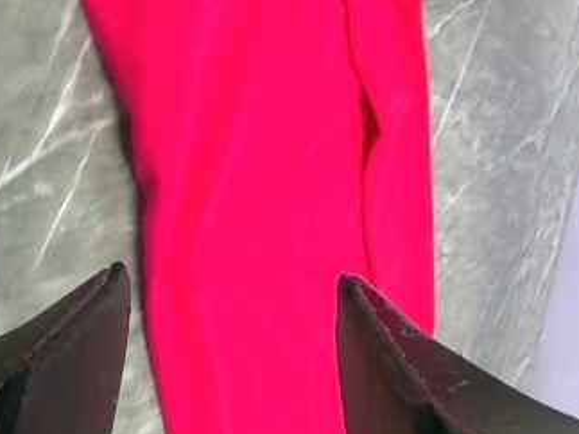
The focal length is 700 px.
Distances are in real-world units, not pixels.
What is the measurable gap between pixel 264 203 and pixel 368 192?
0.312 ft

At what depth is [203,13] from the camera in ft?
0.89

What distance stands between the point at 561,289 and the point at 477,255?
1.026ft

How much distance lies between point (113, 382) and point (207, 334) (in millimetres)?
186

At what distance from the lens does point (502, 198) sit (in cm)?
65.4

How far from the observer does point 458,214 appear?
1.882 feet

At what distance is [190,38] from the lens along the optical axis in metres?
0.27

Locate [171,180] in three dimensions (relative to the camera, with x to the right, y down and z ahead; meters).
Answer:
(-0.047, -0.015, 0.279)

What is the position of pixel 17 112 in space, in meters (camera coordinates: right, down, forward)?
(-0.094, -0.036, 0.238)

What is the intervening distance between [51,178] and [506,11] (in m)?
0.44

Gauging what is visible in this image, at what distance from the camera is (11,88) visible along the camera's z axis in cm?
23.4

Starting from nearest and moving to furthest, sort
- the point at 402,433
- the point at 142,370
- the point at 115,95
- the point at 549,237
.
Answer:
the point at 402,433 < the point at 115,95 < the point at 142,370 < the point at 549,237

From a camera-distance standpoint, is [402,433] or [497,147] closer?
[402,433]

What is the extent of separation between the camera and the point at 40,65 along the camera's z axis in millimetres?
241

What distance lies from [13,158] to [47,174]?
1.6 centimetres

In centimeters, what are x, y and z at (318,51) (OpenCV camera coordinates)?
(1.4, -8.4, 35.5)

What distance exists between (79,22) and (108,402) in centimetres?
16.5

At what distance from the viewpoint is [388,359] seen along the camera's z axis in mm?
97

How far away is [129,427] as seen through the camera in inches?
12.46

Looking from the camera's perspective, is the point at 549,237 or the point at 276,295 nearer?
the point at 276,295

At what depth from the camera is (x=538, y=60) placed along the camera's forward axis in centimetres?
65.3

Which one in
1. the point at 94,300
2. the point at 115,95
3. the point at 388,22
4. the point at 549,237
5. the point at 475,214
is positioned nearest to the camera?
the point at 94,300

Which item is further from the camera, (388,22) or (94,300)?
(388,22)
